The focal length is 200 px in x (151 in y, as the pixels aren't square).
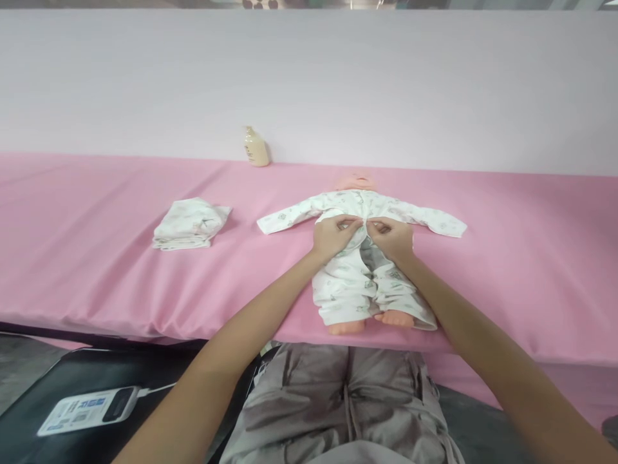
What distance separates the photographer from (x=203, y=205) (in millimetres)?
523

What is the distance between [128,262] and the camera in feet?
1.441

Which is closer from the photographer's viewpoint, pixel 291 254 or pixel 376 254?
pixel 376 254

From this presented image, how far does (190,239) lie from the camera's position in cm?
46.7

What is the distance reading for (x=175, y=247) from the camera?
0.463m

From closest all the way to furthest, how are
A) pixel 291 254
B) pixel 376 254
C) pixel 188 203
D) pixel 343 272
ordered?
pixel 343 272 → pixel 376 254 → pixel 291 254 → pixel 188 203

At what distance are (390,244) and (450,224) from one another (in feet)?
0.819

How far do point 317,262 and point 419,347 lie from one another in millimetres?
212

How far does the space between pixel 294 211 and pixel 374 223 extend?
0.658 ft

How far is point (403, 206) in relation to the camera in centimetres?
42.9

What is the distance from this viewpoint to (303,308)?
307 millimetres

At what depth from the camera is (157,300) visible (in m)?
0.358

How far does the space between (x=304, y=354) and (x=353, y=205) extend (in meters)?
0.426

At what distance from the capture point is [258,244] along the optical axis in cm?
45.4

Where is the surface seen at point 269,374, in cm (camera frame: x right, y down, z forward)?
(-8.0, 38.8, 42.6)

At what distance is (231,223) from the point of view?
1.723 ft

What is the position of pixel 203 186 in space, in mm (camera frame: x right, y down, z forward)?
(-340, -194, 704)

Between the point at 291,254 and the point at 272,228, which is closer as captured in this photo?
the point at 291,254

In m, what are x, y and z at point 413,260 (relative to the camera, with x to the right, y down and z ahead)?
(0.167, 0.059, 0.301)

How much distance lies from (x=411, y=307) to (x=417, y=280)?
5.4 centimetres

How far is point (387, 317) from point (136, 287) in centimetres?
42.1

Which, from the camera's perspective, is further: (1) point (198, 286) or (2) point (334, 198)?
(2) point (334, 198)

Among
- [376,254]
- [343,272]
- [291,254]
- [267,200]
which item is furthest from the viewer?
[267,200]
